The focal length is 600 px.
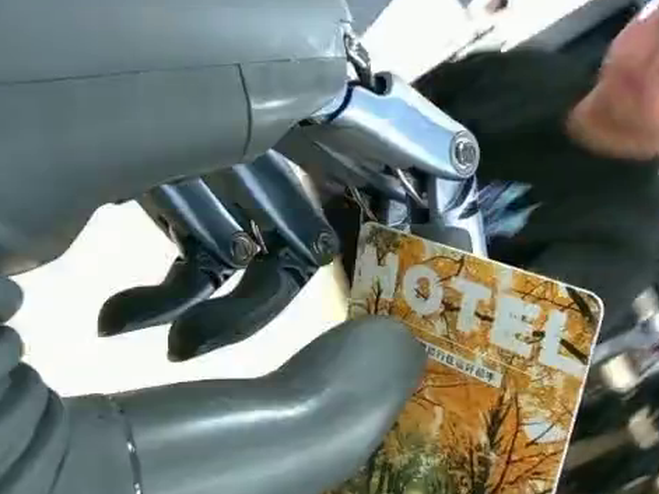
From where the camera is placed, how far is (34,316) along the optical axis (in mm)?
361

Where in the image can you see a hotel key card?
[459,423]

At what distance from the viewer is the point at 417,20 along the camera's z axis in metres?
0.610

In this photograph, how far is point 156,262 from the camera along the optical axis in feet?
1.557

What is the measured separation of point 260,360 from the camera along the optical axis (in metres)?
0.513

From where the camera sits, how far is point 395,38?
2.043ft

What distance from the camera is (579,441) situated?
6.656 feet
